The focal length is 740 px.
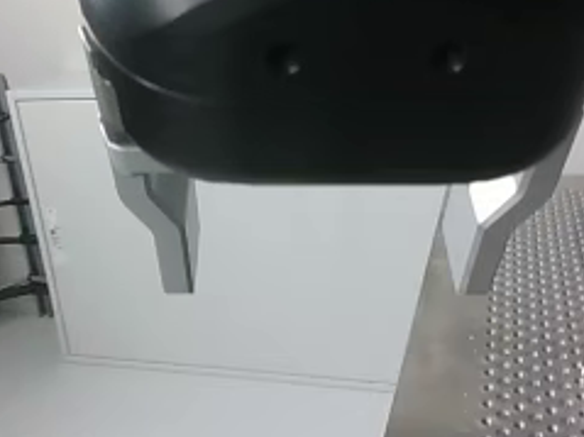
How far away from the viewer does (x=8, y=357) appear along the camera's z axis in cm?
195.0

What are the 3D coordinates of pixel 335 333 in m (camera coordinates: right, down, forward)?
(0.099, 0.259, 1.665)

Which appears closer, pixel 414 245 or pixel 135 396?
pixel 414 245

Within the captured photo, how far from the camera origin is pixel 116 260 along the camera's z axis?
5.744ft

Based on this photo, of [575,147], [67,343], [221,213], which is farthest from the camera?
[67,343]

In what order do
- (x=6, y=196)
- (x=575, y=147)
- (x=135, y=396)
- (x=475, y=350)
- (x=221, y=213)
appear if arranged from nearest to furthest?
(x=475, y=350) < (x=575, y=147) < (x=221, y=213) < (x=135, y=396) < (x=6, y=196)

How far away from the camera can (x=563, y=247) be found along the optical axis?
0.743m

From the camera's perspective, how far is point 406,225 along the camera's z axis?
60.20 inches

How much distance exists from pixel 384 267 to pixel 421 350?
1.005 meters

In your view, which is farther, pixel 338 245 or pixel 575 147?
pixel 338 245

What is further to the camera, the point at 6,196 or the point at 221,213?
the point at 6,196

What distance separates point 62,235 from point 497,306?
52.93 inches

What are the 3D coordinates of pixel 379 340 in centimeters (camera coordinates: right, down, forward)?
(19.5, 27.1, 164.3)

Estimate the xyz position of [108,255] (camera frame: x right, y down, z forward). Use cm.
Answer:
(-43.6, 8.7, 175.0)

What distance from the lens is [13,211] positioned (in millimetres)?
2051

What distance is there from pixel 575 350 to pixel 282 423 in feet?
3.687

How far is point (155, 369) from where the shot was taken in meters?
1.840

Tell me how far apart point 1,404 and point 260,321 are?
2.145ft

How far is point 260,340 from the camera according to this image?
172.6 centimetres

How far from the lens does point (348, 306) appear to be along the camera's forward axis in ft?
5.360

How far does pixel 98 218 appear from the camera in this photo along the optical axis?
1721mm

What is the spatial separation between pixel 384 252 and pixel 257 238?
28.0 centimetres

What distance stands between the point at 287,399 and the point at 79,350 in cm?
57.2
